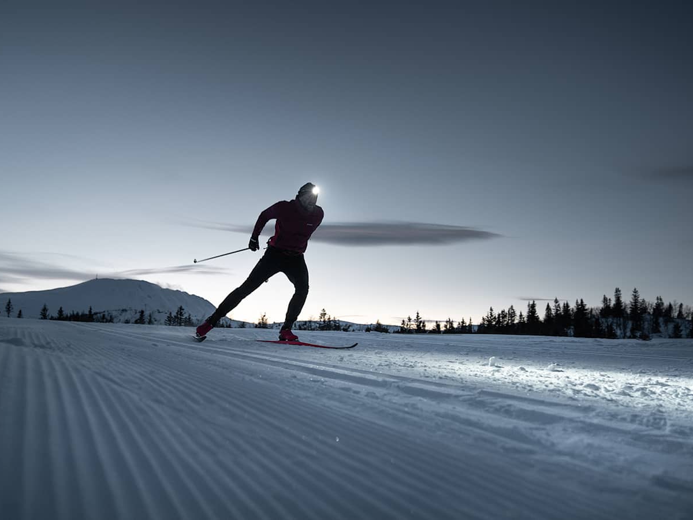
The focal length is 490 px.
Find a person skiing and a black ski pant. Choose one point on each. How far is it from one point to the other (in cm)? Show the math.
Person skiing: pixel (279, 256), depth ~ 490.0 cm
Black ski pant: pixel (263, 275), depth ~ 491.3 cm
Gap in the image plane ~ 25.1 cm
Depth gap = 491.3 - 490.0 = 1.3 cm
Total distance = sqrt(gap in the image plane**2 + depth gap**2) = sqrt(25.1**2 + 1.3**2) = 25.1 cm
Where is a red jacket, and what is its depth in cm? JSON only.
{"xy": [289, 225], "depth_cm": 485.5}
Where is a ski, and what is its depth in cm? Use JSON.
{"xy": [306, 344], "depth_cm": 426.6}
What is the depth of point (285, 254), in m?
4.905
